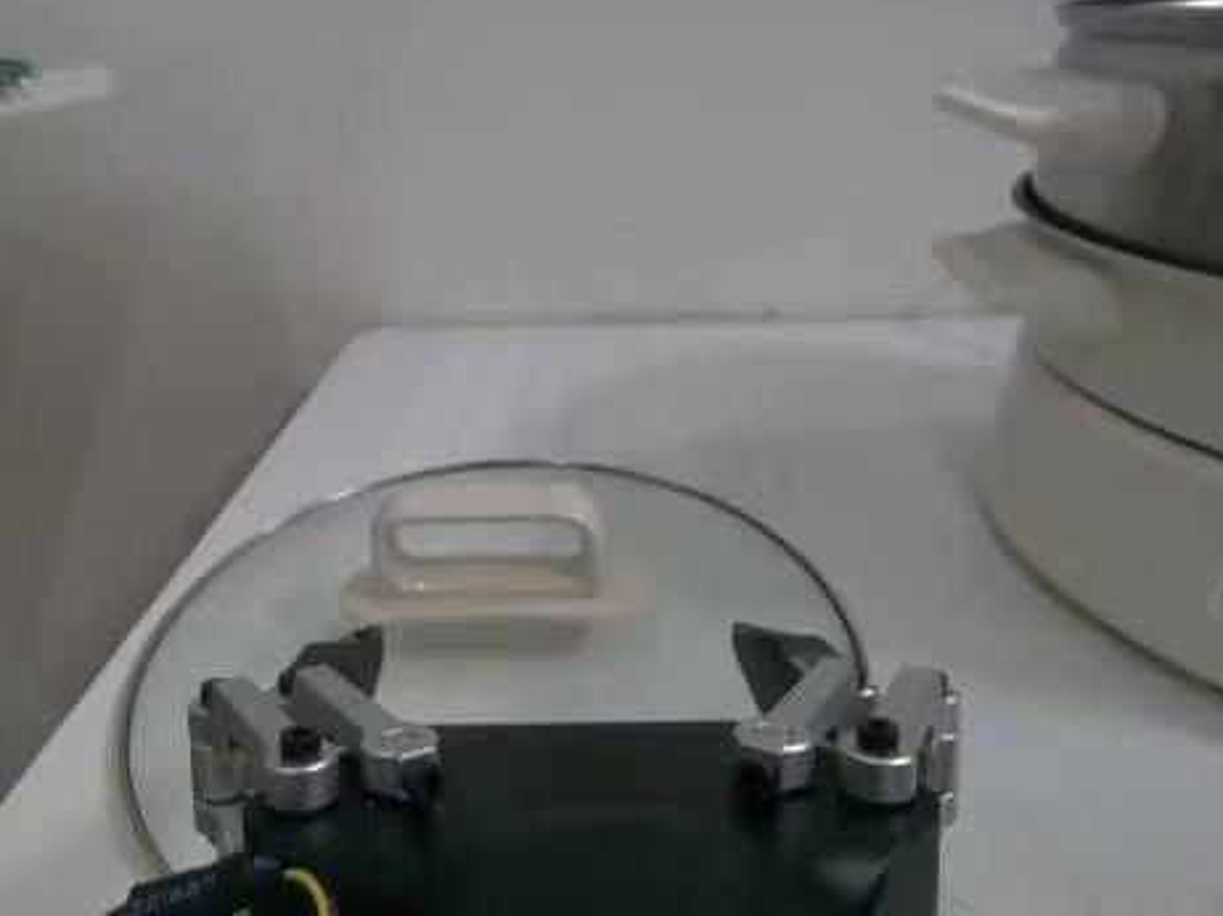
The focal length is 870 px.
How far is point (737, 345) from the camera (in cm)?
62.4
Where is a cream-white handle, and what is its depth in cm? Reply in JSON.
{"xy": [1094, 120], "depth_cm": 27.6}
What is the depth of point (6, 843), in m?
0.279
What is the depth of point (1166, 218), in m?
0.274
